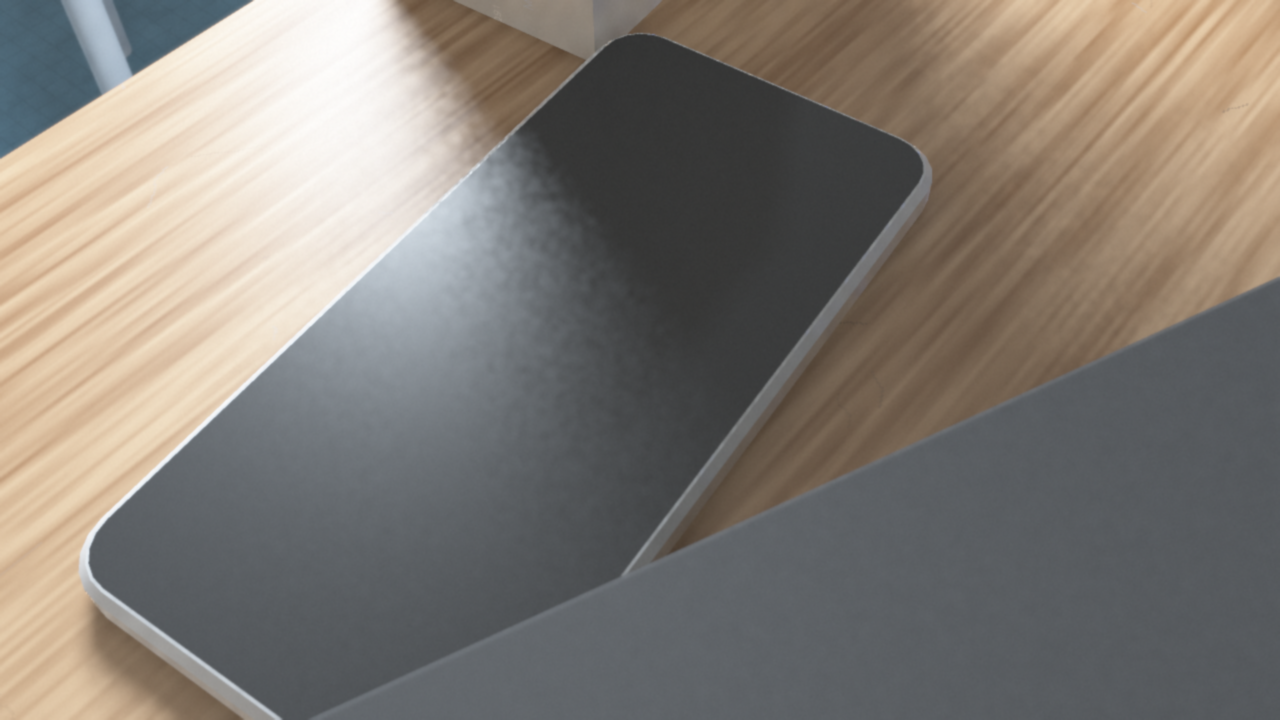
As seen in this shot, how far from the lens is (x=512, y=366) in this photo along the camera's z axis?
221 mm

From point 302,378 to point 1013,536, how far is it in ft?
0.44

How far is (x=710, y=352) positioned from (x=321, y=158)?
0.10 m

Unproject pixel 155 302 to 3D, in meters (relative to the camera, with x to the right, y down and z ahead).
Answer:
(-0.090, -0.011, 0.241)

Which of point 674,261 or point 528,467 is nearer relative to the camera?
point 528,467

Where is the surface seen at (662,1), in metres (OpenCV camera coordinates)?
(0.005, -0.081, 0.294)

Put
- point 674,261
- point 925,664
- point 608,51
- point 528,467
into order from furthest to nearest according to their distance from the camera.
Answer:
point 608,51 → point 674,261 → point 528,467 → point 925,664

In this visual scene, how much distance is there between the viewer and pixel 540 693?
11.8 cm

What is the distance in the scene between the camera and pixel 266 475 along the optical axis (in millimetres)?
208

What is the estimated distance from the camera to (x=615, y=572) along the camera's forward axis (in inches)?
7.78

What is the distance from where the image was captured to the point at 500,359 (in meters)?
0.22

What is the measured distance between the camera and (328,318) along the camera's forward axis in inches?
8.98

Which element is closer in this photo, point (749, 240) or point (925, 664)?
point (925, 664)

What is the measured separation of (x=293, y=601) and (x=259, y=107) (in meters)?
0.12

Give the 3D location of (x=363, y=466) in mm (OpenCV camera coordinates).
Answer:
(-45, 17, 209)

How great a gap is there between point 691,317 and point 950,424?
0.159 ft

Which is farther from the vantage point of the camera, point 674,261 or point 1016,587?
point 674,261

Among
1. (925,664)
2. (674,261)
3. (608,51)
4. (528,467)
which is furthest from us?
(608,51)

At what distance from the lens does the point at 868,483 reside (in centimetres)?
13.1

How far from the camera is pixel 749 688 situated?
11.8 centimetres

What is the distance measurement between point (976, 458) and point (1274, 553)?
0.096ft

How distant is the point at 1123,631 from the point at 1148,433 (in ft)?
0.08

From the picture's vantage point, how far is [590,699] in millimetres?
117
